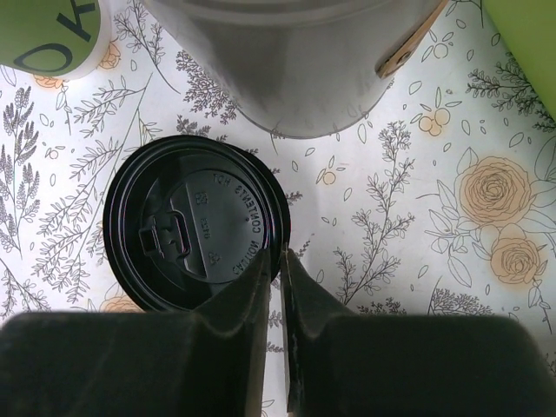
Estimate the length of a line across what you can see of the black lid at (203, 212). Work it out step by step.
Physical size ≈ 9.6 cm
Edge pixels: (107, 251), (278, 183)
Size in pixels = sqrt((278 - 107)^2 + (251 - 183)^2) = 184 px
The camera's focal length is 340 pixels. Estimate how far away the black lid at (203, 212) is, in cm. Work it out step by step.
Distance from the camera = focal length * physical size / size in pixels = 340 * 9.6 / 184 = 17.7 cm
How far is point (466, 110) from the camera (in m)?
0.190
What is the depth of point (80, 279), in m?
0.224
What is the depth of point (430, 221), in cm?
19.5
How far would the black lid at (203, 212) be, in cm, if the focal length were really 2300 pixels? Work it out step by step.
Distance from the camera = focal length * physical size / size in pixels = 2300 * 9.6 / 184 = 120.0 cm
